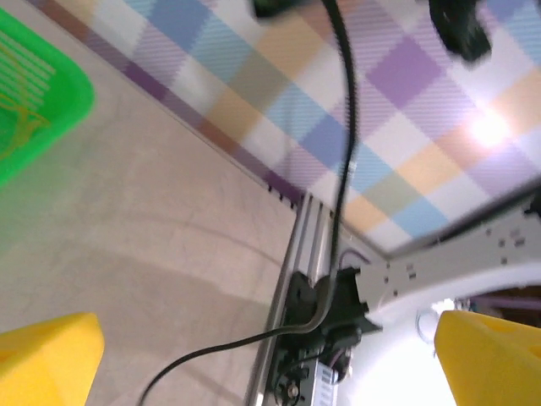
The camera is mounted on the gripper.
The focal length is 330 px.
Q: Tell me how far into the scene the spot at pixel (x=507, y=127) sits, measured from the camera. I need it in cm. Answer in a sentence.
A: The spot at pixel (x=507, y=127) has a depth from the camera of 55.1 centimetres.
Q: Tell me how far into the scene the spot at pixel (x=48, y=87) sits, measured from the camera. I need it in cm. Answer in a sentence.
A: The spot at pixel (x=48, y=87) has a depth from the camera of 39.8 centimetres.
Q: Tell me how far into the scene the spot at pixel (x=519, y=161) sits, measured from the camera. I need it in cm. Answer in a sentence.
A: The spot at pixel (x=519, y=161) has a depth from the camera of 58.2 centimetres.
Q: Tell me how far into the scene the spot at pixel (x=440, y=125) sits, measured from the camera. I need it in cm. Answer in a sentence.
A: The spot at pixel (x=440, y=125) has a depth from the camera of 57.5 centimetres.
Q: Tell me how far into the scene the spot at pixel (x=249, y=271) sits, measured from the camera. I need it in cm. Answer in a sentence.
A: The spot at pixel (x=249, y=271) has a depth from the camera of 51.4 centimetres.
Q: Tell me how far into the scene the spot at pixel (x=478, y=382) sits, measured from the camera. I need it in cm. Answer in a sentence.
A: The spot at pixel (x=478, y=382) has a depth from the camera of 7.7 centimetres.
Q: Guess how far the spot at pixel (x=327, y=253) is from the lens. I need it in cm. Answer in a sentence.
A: Judging by eye, the spot at pixel (x=327, y=253) is 65.6 centimetres from the camera.
